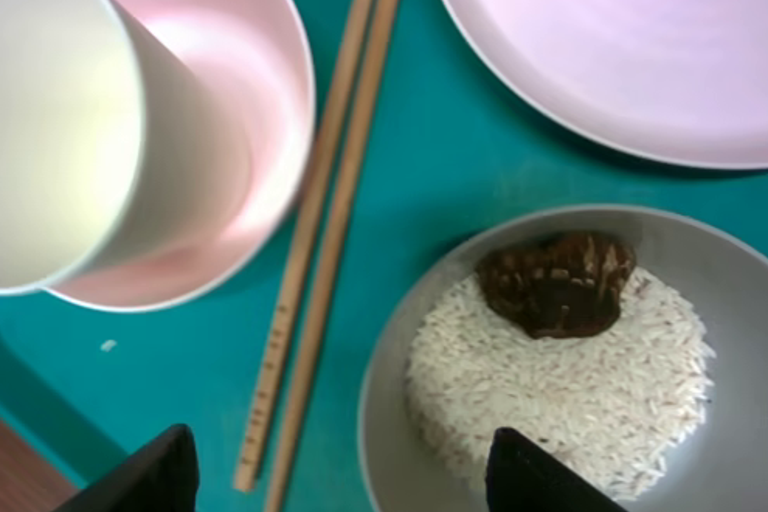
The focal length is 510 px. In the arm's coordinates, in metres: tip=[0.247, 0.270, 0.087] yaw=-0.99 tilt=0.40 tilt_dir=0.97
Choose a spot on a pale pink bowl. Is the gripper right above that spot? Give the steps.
Pale pink bowl: pixel (231, 31)
Going straight down, the gripper lands at: (376, 359)
Error right in the picture ~ -0.052 m
Error up in the picture ~ 0.112 m
Picture right, in the arm's axes = (cos(yaw), sin(yaw)) = (cos(-0.99), sin(-0.99)) = (0.549, -0.836)
Picture up, in the arm's axes = (-sin(yaw), cos(yaw)) = (0.836, 0.549)
Move = error right * picture right + error up * picture up = -0.052 * (0.549, -0.836) + 0.112 * (0.836, 0.549) = (0.065, 0.105) m
Target = tip + move = (0.247, 0.270) + (0.065, 0.105) = (0.312, 0.375) m
Length of the move = sqrt(0.065**2 + 0.105**2) = 0.123 m
Lined up (within 0.02 m)? 0.123 >= 0.02, so no
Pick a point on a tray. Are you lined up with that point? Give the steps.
Tray: pixel (473, 163)
Going straight down, the gripper lands at: (376, 359)
Error right in the picture ~ 0.032 m
Error up in the picture ~ 0.067 m
Picture right, in the arm's axes = (cos(yaw), sin(yaw)) = (cos(-0.99), sin(-0.99)) = (0.549, -0.836)
Picture up, in the arm's axes = (-sin(yaw), cos(yaw)) = (0.836, 0.549)
Move = error right * picture right + error up * picture up = 0.032 * (0.549, -0.836) + 0.067 * (0.836, 0.549) = (0.074, 0.010) m
Target = tip + move = (0.247, 0.270) + (0.074, 0.010) = (0.321, 0.280) m
Length of the move = sqrt(0.074**2 + 0.010**2) = 0.075 m
Lined up (within 0.02 m)? 0.075 >= 0.02, so no
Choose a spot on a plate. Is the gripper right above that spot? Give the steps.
Plate: pixel (691, 76)
Going straight down, the gripper lands at: (376, 359)
Error right in the picture ~ 0.096 m
Error up in the picture ~ 0.091 m
Picture right, in the arm's axes = (cos(yaw), sin(yaw)) = (cos(-0.99), sin(-0.99)) = (0.549, -0.836)
Picture up, in the arm's axes = (-sin(yaw), cos(yaw)) = (0.836, 0.549)
Move = error right * picture right + error up * picture up = 0.096 * (0.549, -0.836) + 0.091 * (0.836, 0.549) = (0.129, -0.030) m
Target = tip + move = (0.247, 0.270) + (0.129, -0.030) = (0.376, 0.240) m
Length of the move = sqrt(0.129**2 + (-0.030)**2) = 0.132 m
Lined up (within 0.02 m)? 0.132 >= 0.02, so no
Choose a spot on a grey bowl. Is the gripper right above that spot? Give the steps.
Grey bowl: pixel (745, 495)
Going straight down, the gripper lands at: (376, 359)
Error right in the picture ~ 0.115 m
Error up in the picture ~ -0.038 m
Picture right, in the arm's axes = (cos(yaw), sin(yaw)) = (cos(-0.99), sin(-0.99)) = (0.549, -0.836)
Picture up, in the arm's axes = (-sin(yaw), cos(yaw)) = (0.836, 0.549)
Move = error right * picture right + error up * picture up = 0.115 * (0.549, -0.836) + (-0.038) * (0.836, 0.549) = (0.031, -0.117) m
Target = tip + move = (0.247, 0.270) + (0.031, -0.117) = (0.278, 0.153) m
Length of the move = sqrt(0.031**2 + (-0.117)**2) = 0.121 m
Lined up (within 0.02 m)? 0.121 >= 0.02, so no
